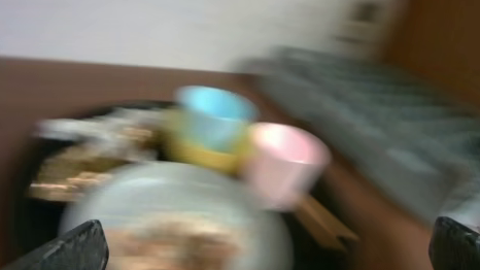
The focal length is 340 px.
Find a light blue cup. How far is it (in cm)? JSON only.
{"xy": [209, 128], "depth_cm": 38.4}
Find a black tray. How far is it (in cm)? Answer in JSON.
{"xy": [321, 264], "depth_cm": 35.5}
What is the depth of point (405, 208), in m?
0.530
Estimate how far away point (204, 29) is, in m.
0.662
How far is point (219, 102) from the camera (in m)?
0.433
